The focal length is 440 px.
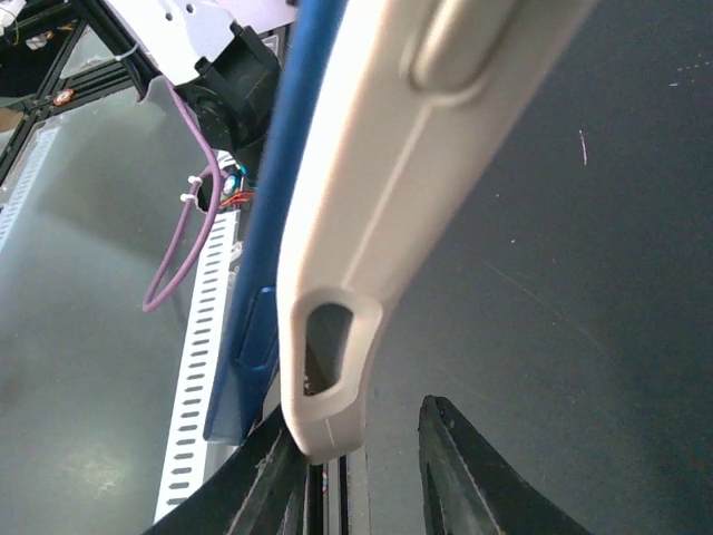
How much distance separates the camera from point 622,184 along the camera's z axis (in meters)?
0.354

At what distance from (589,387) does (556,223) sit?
134 mm

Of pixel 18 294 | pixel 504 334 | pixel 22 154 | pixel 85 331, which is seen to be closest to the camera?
pixel 504 334

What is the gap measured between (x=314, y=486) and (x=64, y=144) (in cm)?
68.7

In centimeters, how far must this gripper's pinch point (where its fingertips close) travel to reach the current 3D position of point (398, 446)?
23.2

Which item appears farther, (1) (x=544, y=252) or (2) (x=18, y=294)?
(2) (x=18, y=294)

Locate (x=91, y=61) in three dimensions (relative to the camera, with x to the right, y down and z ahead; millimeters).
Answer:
(-504, -401, 835)

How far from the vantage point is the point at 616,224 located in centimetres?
33.8

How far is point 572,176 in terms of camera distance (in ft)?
1.224

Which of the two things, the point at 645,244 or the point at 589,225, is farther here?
the point at 589,225

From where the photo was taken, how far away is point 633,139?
1.222 ft

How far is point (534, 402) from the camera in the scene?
293mm

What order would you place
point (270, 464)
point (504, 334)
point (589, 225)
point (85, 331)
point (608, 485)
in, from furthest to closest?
1. point (85, 331)
2. point (589, 225)
3. point (504, 334)
4. point (608, 485)
5. point (270, 464)

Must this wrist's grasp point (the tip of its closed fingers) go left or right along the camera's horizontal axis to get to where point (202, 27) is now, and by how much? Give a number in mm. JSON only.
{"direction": "left", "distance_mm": 122}

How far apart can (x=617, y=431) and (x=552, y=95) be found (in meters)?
0.317

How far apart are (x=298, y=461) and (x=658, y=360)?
0.289 meters

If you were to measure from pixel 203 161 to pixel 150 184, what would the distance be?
7.9 cm

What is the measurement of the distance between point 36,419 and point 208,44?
38.9 cm

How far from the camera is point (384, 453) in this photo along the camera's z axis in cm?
30.7

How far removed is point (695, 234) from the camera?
0.315 metres

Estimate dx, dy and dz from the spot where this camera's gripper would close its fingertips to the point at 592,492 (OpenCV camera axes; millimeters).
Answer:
(141, 100, 163)

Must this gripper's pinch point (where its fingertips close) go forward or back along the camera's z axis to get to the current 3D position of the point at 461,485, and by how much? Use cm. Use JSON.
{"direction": "back", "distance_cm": 3.3}

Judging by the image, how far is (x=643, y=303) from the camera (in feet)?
0.992

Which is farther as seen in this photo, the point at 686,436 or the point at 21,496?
the point at 21,496

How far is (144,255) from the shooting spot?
495 millimetres

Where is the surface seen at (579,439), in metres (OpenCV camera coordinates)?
(0.144, 0.108, 0.274)

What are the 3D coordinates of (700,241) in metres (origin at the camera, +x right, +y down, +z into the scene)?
(0.252, -0.020, 0.312)
